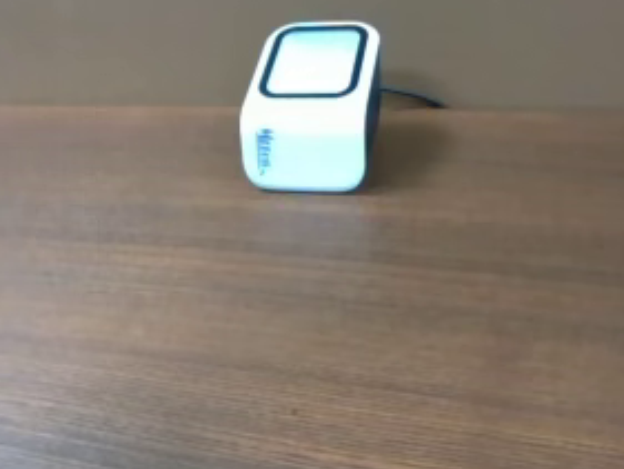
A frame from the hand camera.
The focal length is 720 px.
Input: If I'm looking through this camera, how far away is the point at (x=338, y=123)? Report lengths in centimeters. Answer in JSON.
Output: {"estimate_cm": 49.1}
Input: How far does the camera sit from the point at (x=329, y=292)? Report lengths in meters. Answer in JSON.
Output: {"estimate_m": 0.420}
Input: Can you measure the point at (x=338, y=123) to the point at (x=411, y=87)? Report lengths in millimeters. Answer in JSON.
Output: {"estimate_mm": 160}
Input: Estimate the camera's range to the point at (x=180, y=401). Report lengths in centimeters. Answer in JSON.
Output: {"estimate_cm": 35.7}
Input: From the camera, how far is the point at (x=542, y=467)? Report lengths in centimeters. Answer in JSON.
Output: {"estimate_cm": 30.3}
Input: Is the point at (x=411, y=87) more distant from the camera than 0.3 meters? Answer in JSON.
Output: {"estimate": true}
